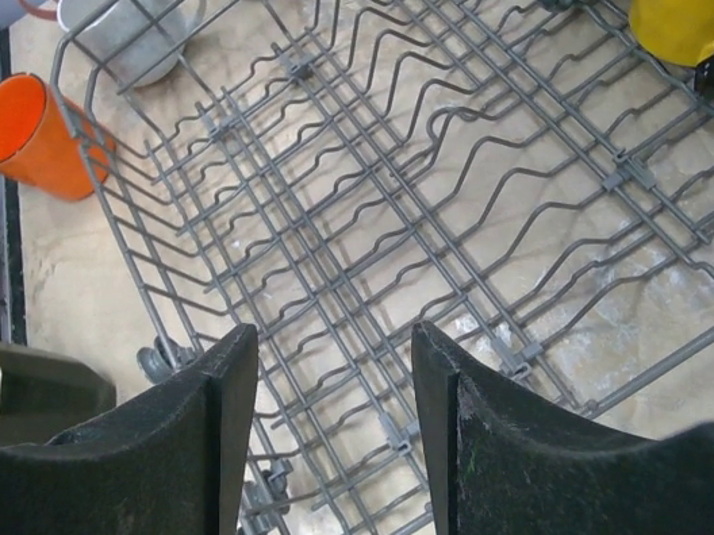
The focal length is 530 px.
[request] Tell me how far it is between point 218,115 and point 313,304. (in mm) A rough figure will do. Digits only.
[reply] 205
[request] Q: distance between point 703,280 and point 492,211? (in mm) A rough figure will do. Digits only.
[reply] 128
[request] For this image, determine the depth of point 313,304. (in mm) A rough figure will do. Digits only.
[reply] 379
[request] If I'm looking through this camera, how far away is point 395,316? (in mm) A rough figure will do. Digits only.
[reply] 361
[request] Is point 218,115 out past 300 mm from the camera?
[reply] Yes
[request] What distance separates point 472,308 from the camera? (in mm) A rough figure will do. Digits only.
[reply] 343
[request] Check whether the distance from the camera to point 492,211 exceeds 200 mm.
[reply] Yes
